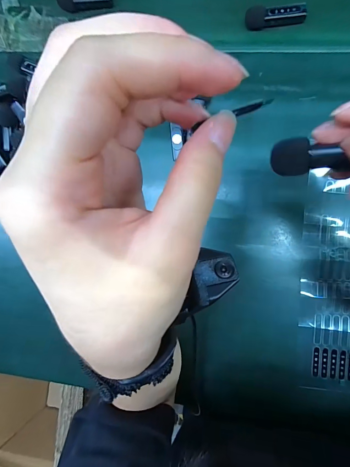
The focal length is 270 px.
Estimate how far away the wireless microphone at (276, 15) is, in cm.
29.6
